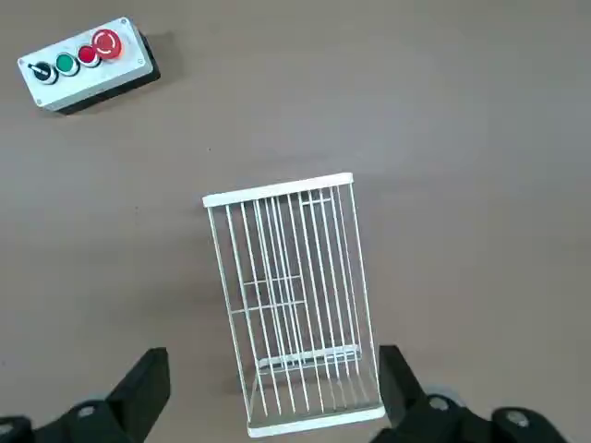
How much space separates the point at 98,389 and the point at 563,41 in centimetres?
97.1

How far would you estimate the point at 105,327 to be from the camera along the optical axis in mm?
611

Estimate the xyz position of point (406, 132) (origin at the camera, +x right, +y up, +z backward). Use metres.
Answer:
(0.179, 0.148, -0.581)

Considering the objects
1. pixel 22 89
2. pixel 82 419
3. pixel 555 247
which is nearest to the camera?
pixel 82 419

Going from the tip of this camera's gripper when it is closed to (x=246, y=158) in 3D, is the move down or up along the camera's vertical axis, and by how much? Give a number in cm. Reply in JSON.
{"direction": "up", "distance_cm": 16.0}

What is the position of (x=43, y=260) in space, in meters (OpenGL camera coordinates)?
(-0.425, -0.063, -0.596)

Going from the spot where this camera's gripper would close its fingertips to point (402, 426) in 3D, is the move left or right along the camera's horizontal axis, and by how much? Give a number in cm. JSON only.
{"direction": "right", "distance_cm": 3.4}

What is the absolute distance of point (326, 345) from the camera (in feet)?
2.03

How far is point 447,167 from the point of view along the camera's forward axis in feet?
1.93

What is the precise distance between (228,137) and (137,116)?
0.494 ft

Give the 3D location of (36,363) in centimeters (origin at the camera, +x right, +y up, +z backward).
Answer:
(-45.1, -24.3, -61.5)

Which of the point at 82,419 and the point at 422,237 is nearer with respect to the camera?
the point at 82,419

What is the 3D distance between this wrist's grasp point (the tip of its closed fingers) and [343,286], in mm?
465

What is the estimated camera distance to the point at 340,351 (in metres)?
0.62

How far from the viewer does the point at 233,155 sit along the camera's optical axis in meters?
0.58

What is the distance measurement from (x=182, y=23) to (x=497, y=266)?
65.3cm

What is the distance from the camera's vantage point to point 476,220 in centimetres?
59.8

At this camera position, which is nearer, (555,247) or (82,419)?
(82,419)

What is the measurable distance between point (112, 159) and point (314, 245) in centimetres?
36.1

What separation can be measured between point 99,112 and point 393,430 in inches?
25.17

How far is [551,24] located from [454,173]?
10.84 inches

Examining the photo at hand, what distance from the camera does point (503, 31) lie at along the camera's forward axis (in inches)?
22.29

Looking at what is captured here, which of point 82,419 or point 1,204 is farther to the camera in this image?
point 1,204

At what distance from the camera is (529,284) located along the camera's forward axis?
611 millimetres

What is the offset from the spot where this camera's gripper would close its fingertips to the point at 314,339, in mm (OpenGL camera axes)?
(39, -146, -461)

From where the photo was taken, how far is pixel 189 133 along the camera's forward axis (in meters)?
0.58

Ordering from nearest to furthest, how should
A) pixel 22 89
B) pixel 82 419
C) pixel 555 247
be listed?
pixel 82 419 → pixel 22 89 → pixel 555 247
